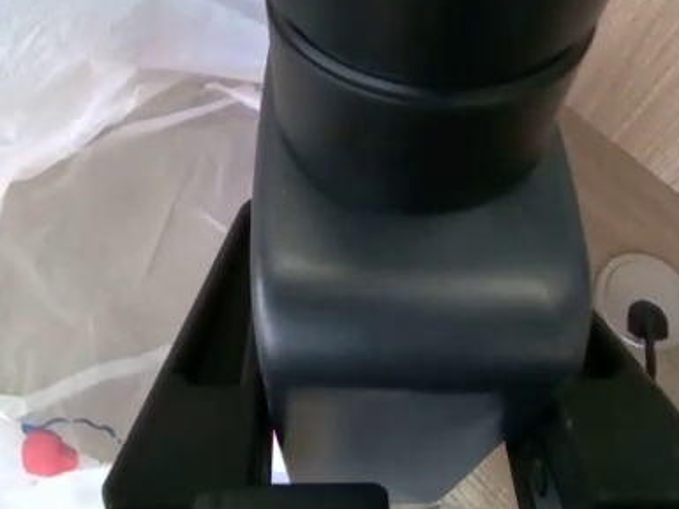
Give the depth of the point at 422,187 relative to the camera. Roughly is fine. Don't use digits. Seven centimetres.
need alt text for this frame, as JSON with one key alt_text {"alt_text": "Wrist-camera view dominated by a dark rounded block with a black cylinder on top, over a wood-look surface and pale translucent plastic."}
Is it the case that point 492,134 is closer to the camera than point 110,108? Return a boolean. True
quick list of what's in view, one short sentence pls A large dark grey and black device or gripper part, a pale translucent bag or sheet with a red and blue print, a wood-look surface, and a round pale fitting with a black cable.
Find the depth of point 531,266. Roughly is fine. Don't use digits. Seven centimetres.
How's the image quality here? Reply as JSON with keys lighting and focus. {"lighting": "bright, with the upper left washed out and soft highlights on the dark surfaces", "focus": "a bit soft, low fine detail"}
